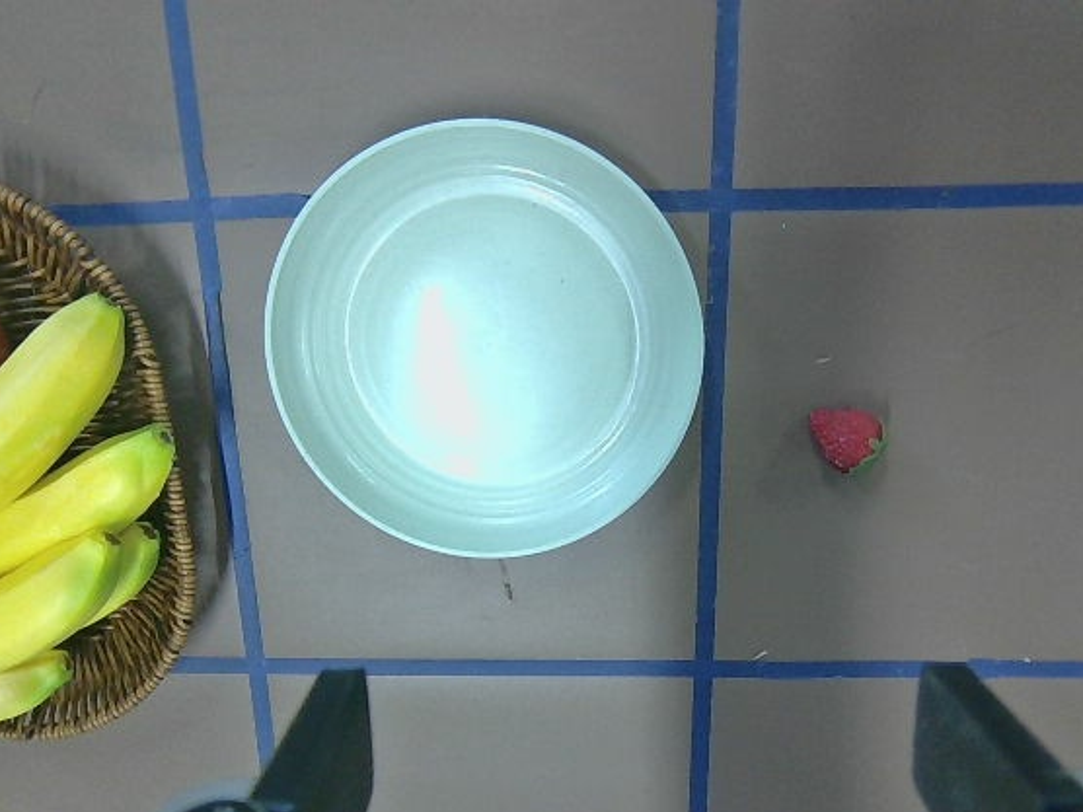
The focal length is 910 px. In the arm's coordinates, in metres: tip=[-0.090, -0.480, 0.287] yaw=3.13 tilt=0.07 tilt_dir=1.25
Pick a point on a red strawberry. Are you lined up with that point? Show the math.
Red strawberry: pixel (848, 437)
Going straight down, the gripper lands at: (625, 388)
Gap right in the image ~ 0.101 m
Gap up in the image ~ -0.021 m
Image right, in the arm's axes = (cos(yaw), sin(yaw)) = (cos(3.13), sin(3.13)) = (-1.000, 0.012)
Image up, in the arm's axes = (-sin(yaw), cos(yaw)) = (-0.012, -1.000)
Move = gap right * image right + gap up * image up = 0.101 * (-1.000, 0.012) + (-0.021) * (-0.012, -1.000) = (-0.101, 0.022) m
Goal = tip + move = (-0.090, -0.480) + (-0.101, 0.022) = (-0.191, -0.458) m
Length of the move = sqrt((-0.101)**2 + 0.022**2) = 0.103 m
Lined up (within 0.02 m)? 0.103 >= 0.02, so no
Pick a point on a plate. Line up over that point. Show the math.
Plate: pixel (485, 326)
Going straight down, the gripper lands at: (625, 388)
Gap right in the image ~ -0.065 m
Gap up in the image ~ 0.030 m
Image right, in the arm's axes = (cos(yaw), sin(yaw)) = (cos(3.13), sin(3.13)) = (-1.000, 0.012)
Image up, in the arm's axes = (-sin(yaw), cos(yaw)) = (-0.012, -1.000)
Move = gap right * image right + gap up * image up = -0.065 * (-1.000, 0.012) + 0.030 * (-0.012, -1.000) = (0.065, -0.031) m
Goal = tip + move = (-0.090, -0.480) + (0.065, -0.031) = (-0.025, -0.511) m
Length of the move = sqrt(0.065**2 + (-0.031)**2) = 0.072 m
Lined up before moving (within 0.02 m)? 0.072 >= 0.02, so no
